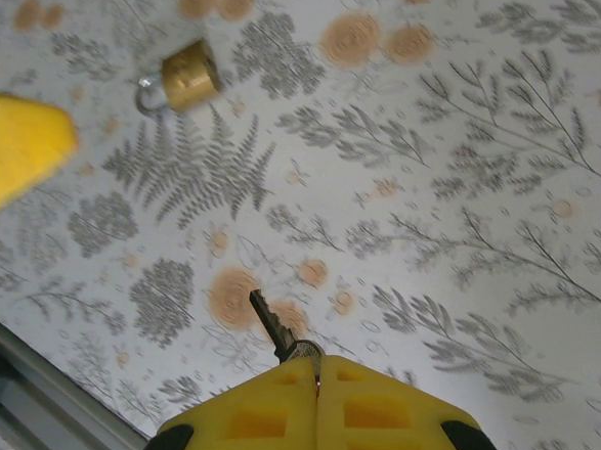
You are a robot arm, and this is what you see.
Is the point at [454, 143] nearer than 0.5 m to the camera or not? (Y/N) Y
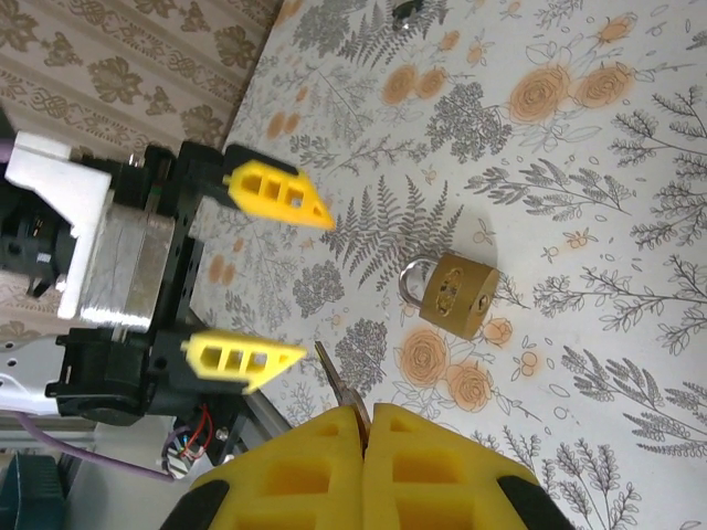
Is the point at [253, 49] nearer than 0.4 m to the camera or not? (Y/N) N
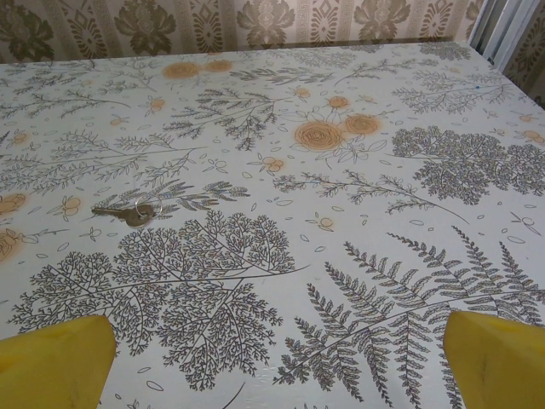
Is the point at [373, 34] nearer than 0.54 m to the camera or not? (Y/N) Y
